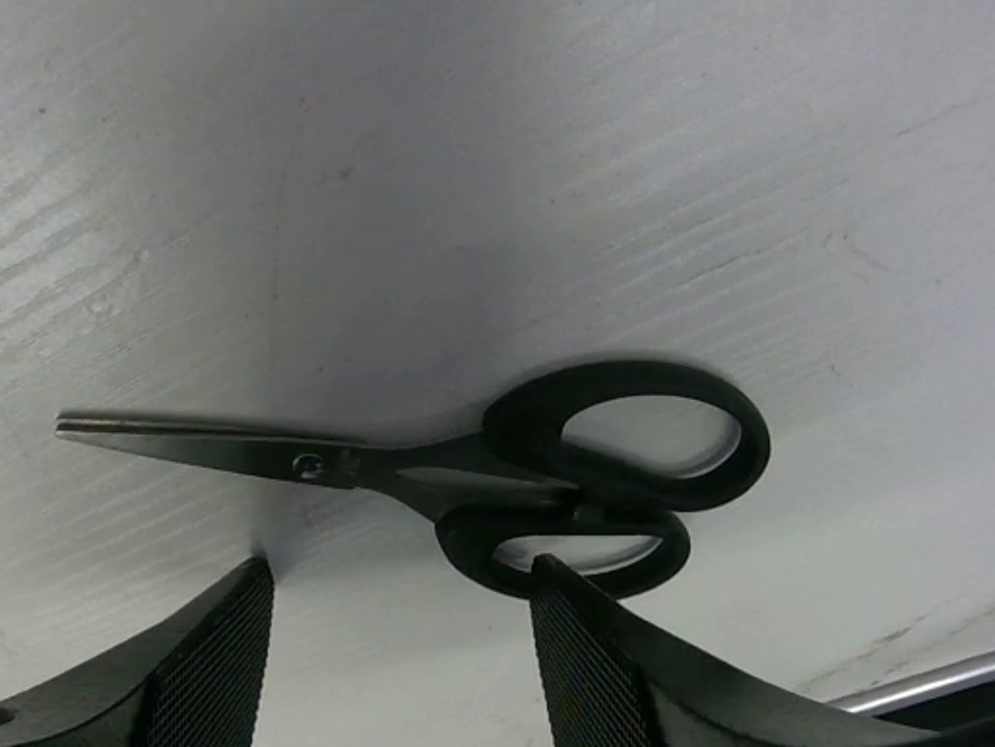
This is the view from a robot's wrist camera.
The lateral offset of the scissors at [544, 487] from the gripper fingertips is 2.6cm right.
